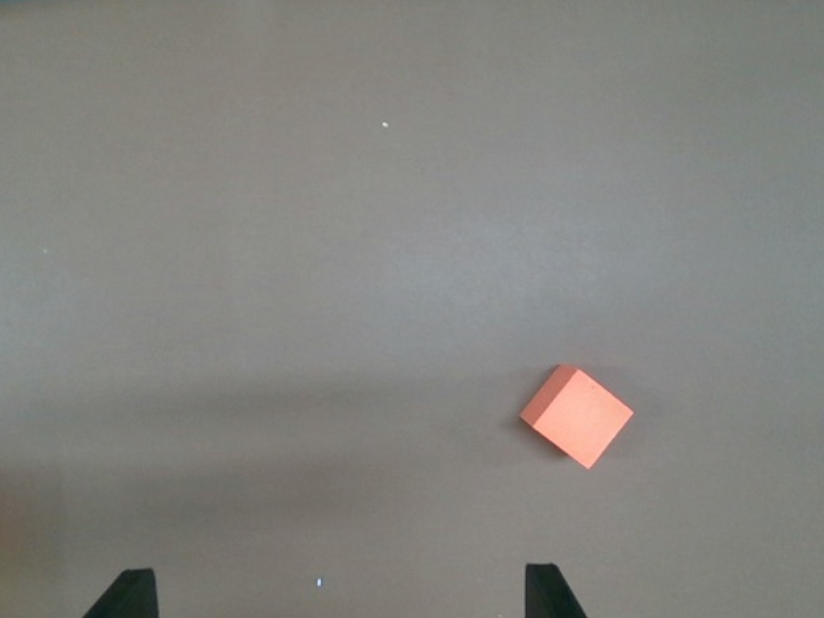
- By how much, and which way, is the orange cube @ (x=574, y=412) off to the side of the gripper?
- Right 172 mm
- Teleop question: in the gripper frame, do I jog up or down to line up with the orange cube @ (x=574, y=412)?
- Down
